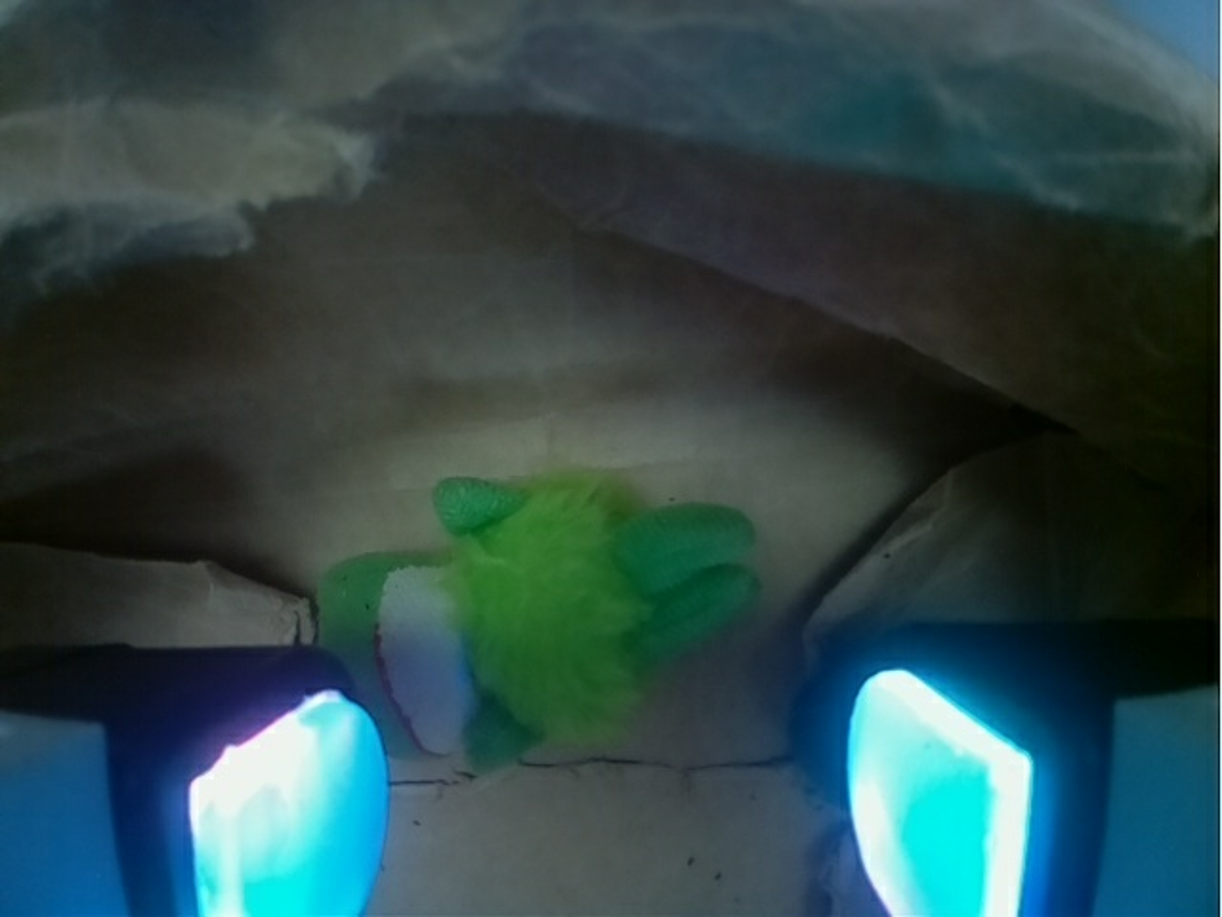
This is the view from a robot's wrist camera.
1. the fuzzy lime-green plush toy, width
4.1cm
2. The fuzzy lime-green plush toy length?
6.8cm
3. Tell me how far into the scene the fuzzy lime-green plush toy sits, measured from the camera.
9.6cm
